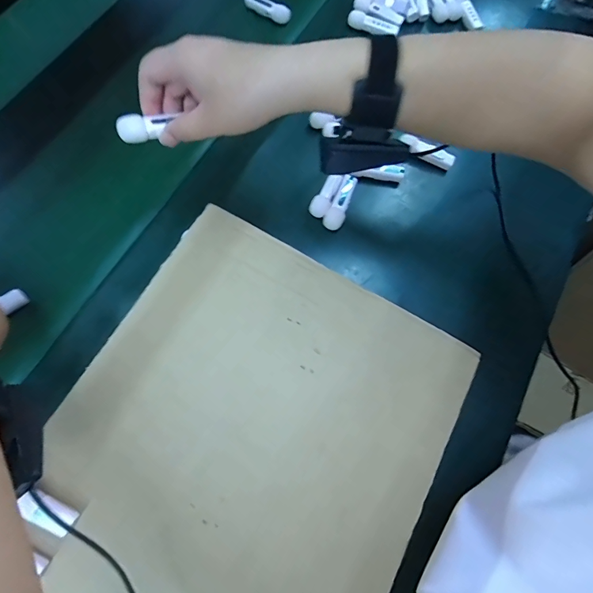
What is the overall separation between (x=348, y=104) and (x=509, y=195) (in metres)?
0.31

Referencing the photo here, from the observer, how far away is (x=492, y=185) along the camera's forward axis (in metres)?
0.42

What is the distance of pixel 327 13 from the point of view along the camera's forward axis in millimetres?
530

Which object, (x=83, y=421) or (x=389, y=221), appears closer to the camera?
(x=83, y=421)

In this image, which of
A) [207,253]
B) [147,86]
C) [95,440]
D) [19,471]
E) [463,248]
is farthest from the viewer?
[463,248]

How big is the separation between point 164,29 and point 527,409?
0.85 meters

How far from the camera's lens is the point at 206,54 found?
26.3 centimetres

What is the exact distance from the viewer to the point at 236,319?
1.163ft

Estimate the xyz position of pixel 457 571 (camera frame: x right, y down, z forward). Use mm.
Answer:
(103, 174, 260)

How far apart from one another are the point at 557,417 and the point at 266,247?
1.967 feet

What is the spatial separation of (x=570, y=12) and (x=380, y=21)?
264 millimetres

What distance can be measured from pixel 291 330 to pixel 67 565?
0.24m

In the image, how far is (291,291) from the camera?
36.4 cm

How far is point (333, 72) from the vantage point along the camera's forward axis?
0.26m

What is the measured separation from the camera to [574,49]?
0.788 feet

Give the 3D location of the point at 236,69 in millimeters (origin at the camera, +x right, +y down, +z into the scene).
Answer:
(-42, -160, 262)

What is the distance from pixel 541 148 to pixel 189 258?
0.30m

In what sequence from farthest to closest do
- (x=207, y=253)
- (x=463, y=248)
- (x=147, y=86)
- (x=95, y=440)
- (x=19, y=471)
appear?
1. (x=463, y=248)
2. (x=207, y=253)
3. (x=95, y=440)
4. (x=147, y=86)
5. (x=19, y=471)

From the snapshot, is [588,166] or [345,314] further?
[345,314]

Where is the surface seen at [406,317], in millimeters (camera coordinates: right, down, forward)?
(102, 18, 361)

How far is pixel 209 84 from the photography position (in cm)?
26.7

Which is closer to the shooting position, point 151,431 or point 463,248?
point 151,431

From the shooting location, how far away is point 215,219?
375 millimetres
